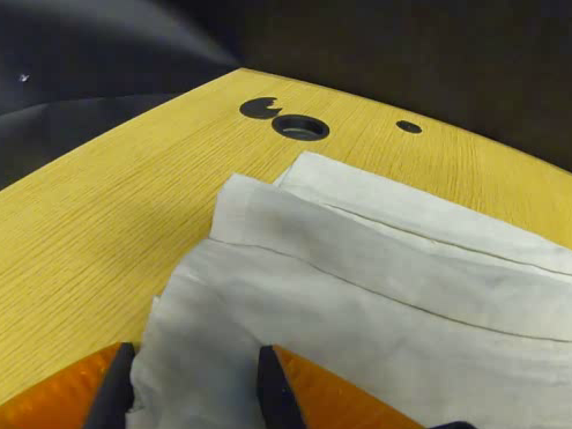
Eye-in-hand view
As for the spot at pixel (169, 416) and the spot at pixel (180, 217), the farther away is the spot at pixel (180, 217).
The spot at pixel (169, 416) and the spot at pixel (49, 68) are 50.9 cm apart.
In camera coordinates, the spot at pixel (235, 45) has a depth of 42.0 cm.
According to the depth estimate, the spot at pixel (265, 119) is 34.4 cm from the camera.
